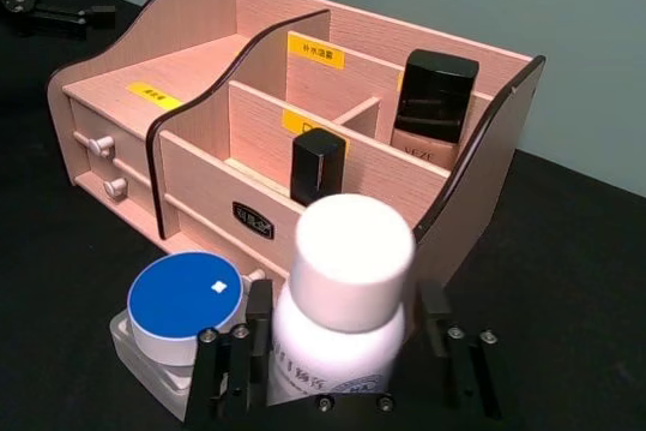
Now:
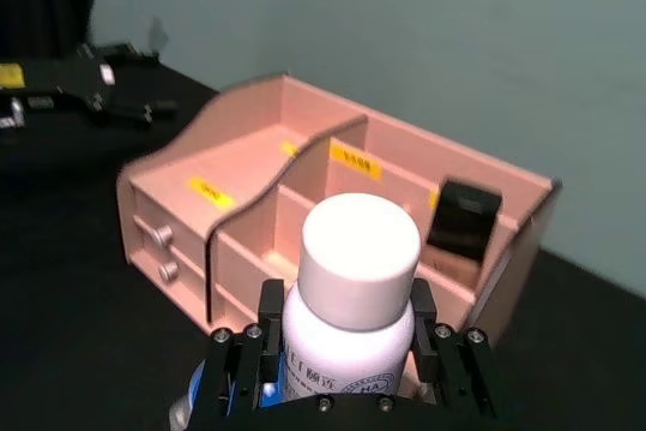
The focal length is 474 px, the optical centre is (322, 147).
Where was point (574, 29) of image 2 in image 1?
out of view
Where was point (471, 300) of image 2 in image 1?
[445, 174]
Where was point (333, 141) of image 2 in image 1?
[291, 35]
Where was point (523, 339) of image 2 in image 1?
[506, 236]
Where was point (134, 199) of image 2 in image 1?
[71, 111]
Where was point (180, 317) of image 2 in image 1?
[132, 236]
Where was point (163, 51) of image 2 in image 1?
out of view
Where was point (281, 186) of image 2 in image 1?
[232, 82]
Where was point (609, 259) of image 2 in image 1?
[594, 157]
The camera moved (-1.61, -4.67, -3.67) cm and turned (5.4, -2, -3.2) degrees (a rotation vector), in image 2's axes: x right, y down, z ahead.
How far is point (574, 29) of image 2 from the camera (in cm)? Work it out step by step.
Same point in image 1: out of view, so can't triangulate
Estimated depth ~ 42.7 cm
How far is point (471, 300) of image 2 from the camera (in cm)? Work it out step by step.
Same point in image 1: (445, 174)
Lens distortion: small
Without the rotation = (445, 174) rotated by (-5.4, 2, 3.2) degrees = (461, 227)
Disparity in y = 227 - 300 = -73 px
Pixels from centre = 227 - 147 = 80 px
Depth = (focal length * move down - pixels from centre * move ahead) / disparity = (474 * (-4.67) - 80 * (-3.67)) / (-73) = (-2213.58 - (-293.6)) / (-73) = -1919.98 / (-73) = 26.3 cm
